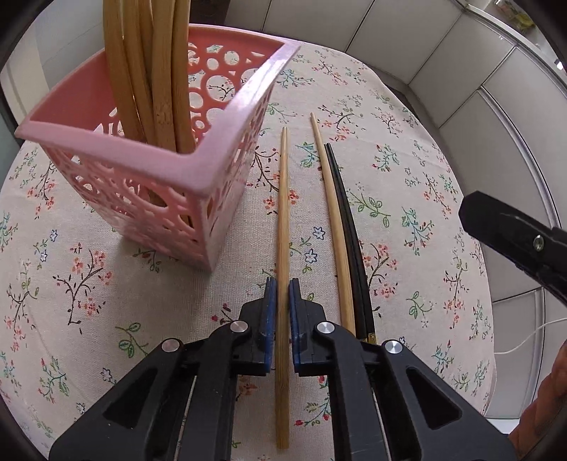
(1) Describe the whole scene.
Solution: A pink perforated basket holding several wooden sticks stands on a surface covered with floral-patterned fabric. Beside it lie light wooden sticks and dark ones, with black gripper fingers reaching in from the bottom. Pale panels are in the background, and part of a person's hand shows at the right edge.
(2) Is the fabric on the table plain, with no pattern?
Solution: No, it has a floral pattern.
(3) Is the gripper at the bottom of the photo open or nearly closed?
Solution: Nearly closed
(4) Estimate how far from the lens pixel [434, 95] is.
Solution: 69.2 centimeters
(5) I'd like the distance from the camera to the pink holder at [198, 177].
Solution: 3.1 centimeters
